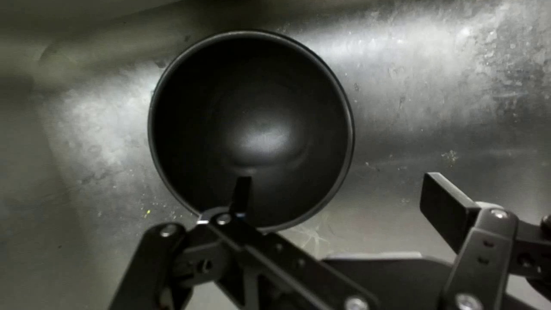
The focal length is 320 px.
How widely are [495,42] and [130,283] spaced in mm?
229

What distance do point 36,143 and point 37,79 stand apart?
4.7 cm

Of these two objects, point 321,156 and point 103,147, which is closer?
point 321,156

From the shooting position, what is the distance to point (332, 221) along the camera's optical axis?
23.4cm

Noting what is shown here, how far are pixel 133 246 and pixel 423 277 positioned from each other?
245 millimetres

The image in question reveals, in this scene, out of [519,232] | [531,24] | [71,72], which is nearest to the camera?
[519,232]

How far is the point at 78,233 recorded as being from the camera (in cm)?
25.7

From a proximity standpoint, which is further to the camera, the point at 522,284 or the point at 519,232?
the point at 522,284

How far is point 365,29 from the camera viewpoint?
201 mm

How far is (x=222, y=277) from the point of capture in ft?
0.385

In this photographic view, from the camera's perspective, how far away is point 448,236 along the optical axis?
137 millimetres

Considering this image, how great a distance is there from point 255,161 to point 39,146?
6.45 inches

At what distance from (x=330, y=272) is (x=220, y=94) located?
6.04 inches

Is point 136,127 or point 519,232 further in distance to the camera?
point 136,127

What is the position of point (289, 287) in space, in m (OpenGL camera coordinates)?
(0.003, -0.034, -0.080)

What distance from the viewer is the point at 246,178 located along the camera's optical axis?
0.153 metres

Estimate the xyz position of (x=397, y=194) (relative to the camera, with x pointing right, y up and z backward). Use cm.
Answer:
(8.5, -2.7, -22.4)

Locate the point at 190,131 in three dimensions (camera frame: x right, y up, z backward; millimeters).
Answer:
(-57, 16, -206)

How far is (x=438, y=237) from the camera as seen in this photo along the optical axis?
22.5cm

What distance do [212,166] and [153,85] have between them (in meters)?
0.077

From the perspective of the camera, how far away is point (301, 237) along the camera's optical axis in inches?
9.40

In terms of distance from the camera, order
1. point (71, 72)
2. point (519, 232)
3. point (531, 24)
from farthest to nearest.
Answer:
1. point (71, 72)
2. point (531, 24)
3. point (519, 232)

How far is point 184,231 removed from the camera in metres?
0.110
